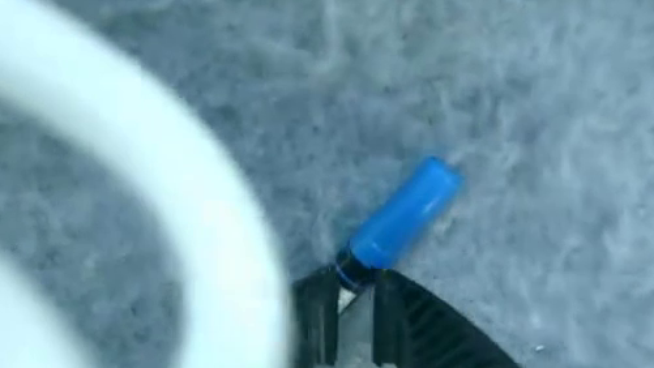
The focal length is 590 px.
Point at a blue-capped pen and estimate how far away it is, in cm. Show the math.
Position in the image: (402, 210)
Opposite edges: (340, 284), (452, 167)
Size in pixels = sqrt((452 - 340)^2 + (284 - 167)^2) = 162 px
Physical size: about 3.5 cm
Distance from the camera = focal length * physical size / size in pixels = 590 * 3.5 / 162 = 12.7 cm
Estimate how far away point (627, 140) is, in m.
0.11
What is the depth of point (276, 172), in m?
0.12
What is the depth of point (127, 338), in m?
0.14
